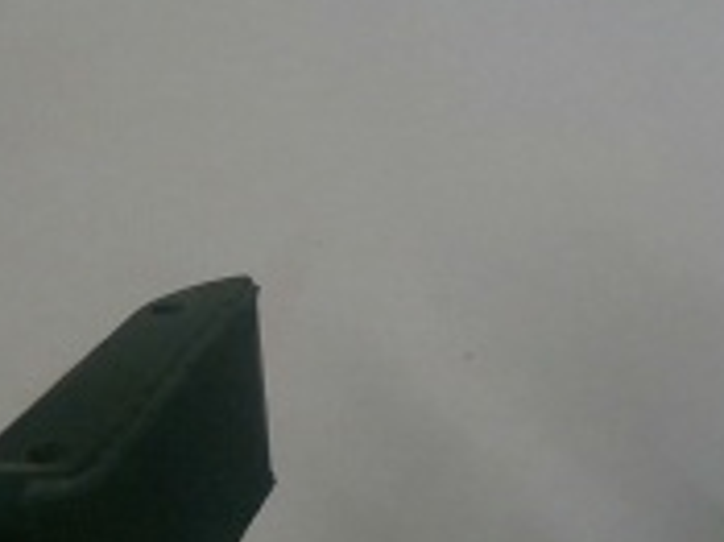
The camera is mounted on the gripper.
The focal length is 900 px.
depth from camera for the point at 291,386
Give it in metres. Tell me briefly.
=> It's 0.150 metres away.
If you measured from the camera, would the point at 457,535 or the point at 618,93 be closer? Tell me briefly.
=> That would be the point at 457,535.
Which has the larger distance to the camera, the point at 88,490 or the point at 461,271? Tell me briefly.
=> It's the point at 461,271.
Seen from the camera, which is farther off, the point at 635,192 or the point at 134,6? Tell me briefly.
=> It would be the point at 134,6.
